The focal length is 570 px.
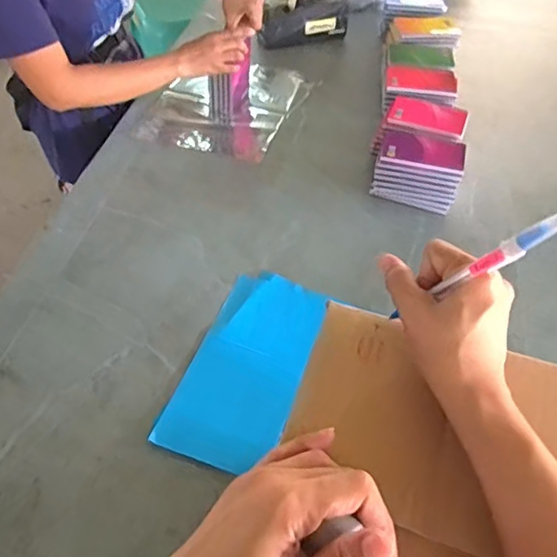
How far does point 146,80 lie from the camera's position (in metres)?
1.048

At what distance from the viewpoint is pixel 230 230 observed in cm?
93.4

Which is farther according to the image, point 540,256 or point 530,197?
point 530,197

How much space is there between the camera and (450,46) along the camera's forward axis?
1235 mm

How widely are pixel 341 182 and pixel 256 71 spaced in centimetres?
56.9

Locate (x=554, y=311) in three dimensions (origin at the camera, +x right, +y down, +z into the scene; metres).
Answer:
(0.405, 0.048, 0.827)

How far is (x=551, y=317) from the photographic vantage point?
818mm

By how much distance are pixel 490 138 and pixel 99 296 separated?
79.5cm

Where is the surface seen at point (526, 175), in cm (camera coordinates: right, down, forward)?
(45.6, -19.0, 102.9)

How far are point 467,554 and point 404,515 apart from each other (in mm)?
39

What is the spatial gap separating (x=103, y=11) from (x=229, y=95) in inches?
10.76

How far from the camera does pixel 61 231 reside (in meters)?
0.896

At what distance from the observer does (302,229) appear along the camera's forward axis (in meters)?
0.933

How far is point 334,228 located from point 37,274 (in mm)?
457

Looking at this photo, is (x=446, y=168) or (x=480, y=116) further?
(x=480, y=116)

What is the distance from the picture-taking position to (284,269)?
2.846 feet

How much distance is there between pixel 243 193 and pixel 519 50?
882mm

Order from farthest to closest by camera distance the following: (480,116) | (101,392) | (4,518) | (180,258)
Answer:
(480,116) > (180,258) > (101,392) > (4,518)

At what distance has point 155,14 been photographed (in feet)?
7.335

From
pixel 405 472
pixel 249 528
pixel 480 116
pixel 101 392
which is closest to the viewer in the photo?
pixel 249 528

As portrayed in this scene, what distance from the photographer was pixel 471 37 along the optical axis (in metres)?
1.442

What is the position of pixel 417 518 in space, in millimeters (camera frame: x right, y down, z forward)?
(81, 140, 335)

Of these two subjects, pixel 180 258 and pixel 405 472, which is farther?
pixel 180 258
